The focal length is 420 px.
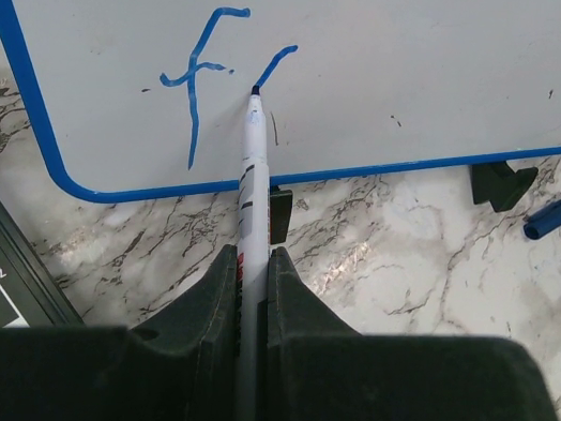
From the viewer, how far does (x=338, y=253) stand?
227 mm

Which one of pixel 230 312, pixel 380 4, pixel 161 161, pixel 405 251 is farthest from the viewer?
pixel 405 251

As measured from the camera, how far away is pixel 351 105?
0.174 metres

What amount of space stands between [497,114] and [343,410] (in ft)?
0.692

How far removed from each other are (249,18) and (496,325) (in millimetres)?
232

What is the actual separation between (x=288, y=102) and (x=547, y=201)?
0.715 feet

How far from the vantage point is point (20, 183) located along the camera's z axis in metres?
0.177

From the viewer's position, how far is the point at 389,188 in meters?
0.241

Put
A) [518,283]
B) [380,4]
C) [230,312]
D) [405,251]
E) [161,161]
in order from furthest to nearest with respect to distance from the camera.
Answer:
[518,283]
[405,251]
[161,161]
[380,4]
[230,312]

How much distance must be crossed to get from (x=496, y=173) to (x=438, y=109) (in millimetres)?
77

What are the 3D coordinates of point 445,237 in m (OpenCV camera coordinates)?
(0.099, 0.016, 0.252)

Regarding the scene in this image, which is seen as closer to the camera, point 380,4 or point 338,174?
point 380,4

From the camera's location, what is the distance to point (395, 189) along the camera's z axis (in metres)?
0.243

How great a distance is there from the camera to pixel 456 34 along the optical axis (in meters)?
0.163

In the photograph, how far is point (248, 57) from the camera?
0.472 feet

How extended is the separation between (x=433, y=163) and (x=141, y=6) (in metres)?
0.159

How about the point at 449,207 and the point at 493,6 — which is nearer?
the point at 493,6

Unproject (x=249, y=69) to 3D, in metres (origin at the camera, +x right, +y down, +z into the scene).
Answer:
(-0.011, -0.050, 0.148)

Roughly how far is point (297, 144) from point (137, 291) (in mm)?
98

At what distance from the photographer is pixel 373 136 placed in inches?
7.55

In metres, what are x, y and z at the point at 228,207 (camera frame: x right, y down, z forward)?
(-0.026, -0.002, 0.207)

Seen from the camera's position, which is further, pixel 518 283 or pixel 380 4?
pixel 518 283

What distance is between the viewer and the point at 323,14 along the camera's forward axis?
14.0 cm
